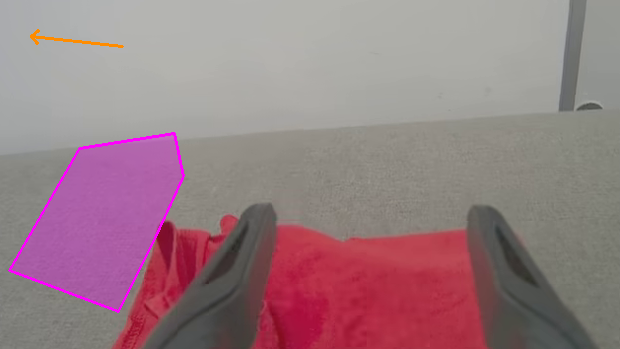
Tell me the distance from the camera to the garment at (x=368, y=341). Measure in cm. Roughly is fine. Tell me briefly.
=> Somewhere near 22 centimeters.
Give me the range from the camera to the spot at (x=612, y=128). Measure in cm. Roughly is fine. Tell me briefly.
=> Looks like 42 centimeters.
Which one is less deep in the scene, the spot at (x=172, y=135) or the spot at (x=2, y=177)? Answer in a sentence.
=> Pretty sure it's the spot at (x=2, y=177).
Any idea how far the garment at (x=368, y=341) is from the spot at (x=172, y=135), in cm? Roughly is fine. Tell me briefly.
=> Roughly 61 centimeters.
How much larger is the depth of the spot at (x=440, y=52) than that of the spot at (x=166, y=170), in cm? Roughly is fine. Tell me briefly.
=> Around 14 centimeters deeper.
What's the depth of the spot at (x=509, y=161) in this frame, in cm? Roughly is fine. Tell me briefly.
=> Roughly 40 centimeters from the viewpoint.
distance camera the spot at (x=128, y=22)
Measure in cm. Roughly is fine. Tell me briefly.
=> Close to 68 centimeters.
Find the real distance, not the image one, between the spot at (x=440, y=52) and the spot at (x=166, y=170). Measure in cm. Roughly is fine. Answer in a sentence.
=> The distance is about 38 centimeters.
